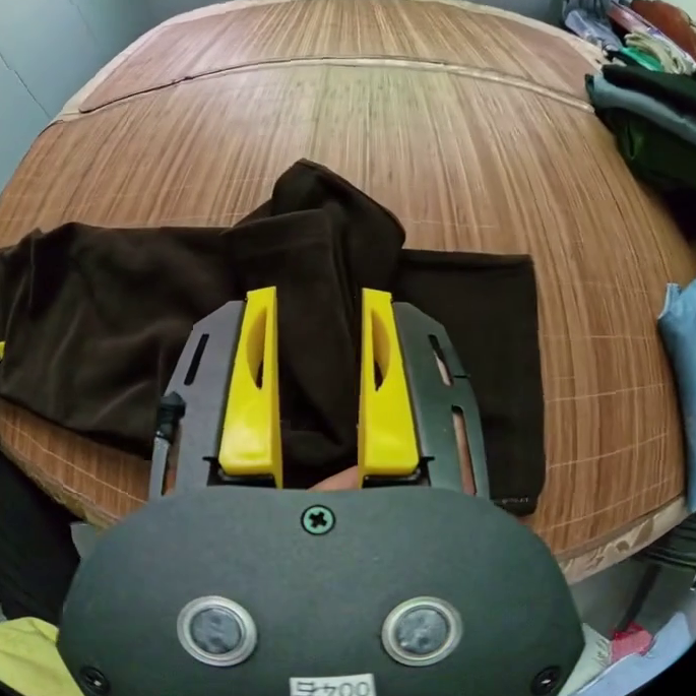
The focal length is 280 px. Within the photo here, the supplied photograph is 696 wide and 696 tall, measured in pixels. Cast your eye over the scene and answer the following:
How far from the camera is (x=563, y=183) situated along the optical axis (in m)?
0.36

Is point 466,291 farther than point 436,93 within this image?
No

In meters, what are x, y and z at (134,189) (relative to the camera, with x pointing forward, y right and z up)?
(0.345, -0.366, 0.261)

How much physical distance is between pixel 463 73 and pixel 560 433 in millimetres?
707

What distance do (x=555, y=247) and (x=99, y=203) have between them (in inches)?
30.15

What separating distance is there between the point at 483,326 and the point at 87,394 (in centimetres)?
49.3

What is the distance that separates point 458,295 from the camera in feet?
1.00

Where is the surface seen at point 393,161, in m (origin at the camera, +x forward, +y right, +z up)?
(0.353, 0.074, 0.268)

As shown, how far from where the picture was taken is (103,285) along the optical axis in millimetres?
291

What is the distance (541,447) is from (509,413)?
0.199 feet

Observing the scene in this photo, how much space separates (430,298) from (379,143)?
10.31 inches

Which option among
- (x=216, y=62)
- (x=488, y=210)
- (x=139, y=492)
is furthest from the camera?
(x=216, y=62)

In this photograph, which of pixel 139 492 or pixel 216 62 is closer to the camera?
pixel 139 492

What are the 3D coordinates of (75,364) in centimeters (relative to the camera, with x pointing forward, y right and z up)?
(27.4, -36.5, -4.0)

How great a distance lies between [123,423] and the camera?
26.4 cm

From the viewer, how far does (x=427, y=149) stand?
35.9 cm

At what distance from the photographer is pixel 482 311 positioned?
303 mm

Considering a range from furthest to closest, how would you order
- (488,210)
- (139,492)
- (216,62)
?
(216,62)
(488,210)
(139,492)

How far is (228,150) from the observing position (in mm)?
356

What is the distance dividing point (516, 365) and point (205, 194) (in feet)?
1.54

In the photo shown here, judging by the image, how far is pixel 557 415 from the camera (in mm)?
286

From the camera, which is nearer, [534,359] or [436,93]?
[534,359]

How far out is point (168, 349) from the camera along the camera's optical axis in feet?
0.91
